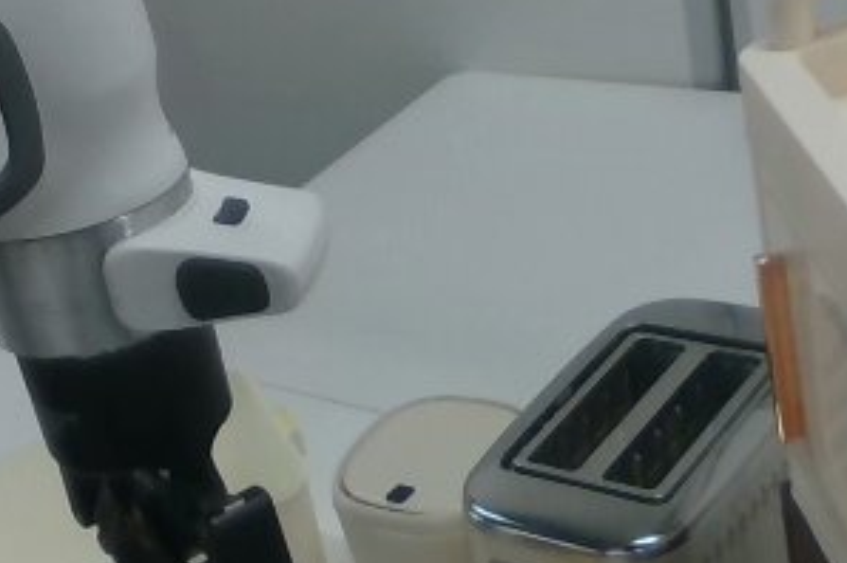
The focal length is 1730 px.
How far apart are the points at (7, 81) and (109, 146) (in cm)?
5.1
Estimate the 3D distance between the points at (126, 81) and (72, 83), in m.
0.022
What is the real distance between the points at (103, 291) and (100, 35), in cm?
8.9
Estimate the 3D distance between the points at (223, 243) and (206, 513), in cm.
10.9
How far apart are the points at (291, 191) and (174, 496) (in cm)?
12.3
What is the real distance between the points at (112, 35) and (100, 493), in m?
0.200
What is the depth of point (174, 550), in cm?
67.0
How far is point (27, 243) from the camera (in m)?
0.596
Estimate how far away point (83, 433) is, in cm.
64.1
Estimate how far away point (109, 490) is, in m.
0.691
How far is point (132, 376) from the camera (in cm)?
63.0
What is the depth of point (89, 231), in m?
0.595
